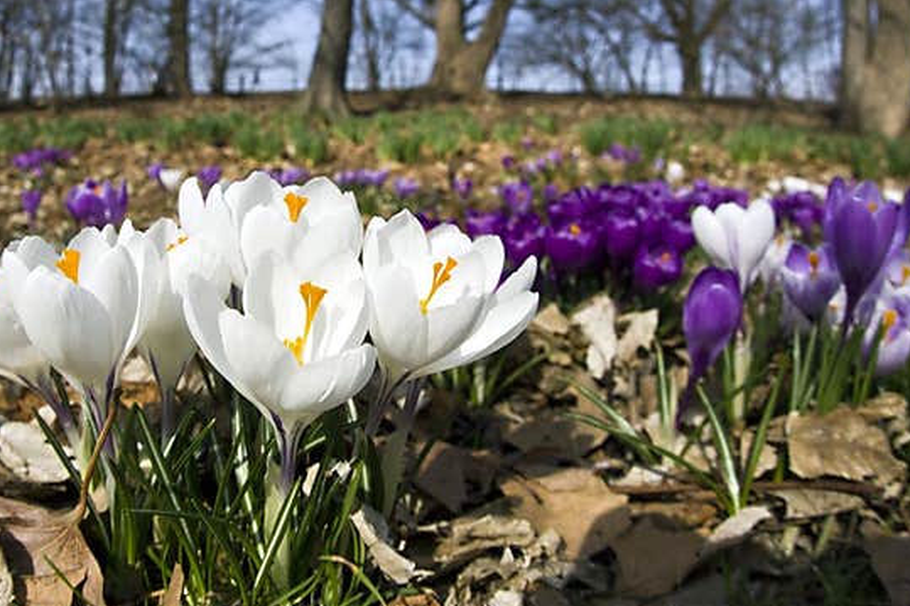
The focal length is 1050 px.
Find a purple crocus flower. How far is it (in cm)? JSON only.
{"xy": [858, 237], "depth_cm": 37.6}
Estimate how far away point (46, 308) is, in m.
0.245
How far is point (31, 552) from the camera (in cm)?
29.8
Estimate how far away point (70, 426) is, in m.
0.295
